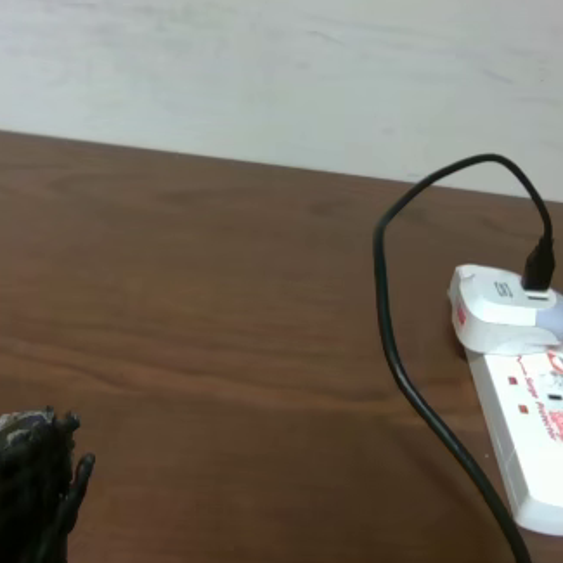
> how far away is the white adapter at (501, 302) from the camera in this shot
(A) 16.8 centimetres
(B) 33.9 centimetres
(B)
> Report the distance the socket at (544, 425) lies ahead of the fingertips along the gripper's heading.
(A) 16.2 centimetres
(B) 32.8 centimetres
(A)
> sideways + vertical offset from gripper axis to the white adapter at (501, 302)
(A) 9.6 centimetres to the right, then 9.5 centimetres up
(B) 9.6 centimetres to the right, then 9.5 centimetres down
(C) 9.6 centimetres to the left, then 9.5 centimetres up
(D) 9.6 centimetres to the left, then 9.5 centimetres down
(B)
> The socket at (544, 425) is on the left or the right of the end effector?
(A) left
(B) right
(B)
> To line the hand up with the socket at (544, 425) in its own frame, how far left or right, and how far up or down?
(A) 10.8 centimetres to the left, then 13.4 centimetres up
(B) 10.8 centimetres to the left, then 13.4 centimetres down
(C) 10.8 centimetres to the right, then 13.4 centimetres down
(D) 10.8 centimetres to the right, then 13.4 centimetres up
(C)
